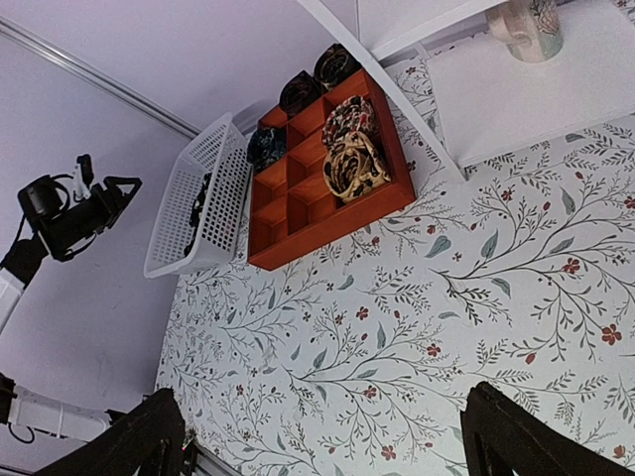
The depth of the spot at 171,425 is 8.5 cm.
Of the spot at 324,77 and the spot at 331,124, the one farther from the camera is the spot at 324,77.
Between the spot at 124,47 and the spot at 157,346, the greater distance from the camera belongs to the spot at 157,346.
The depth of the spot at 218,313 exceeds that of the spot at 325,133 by 14.2 cm.
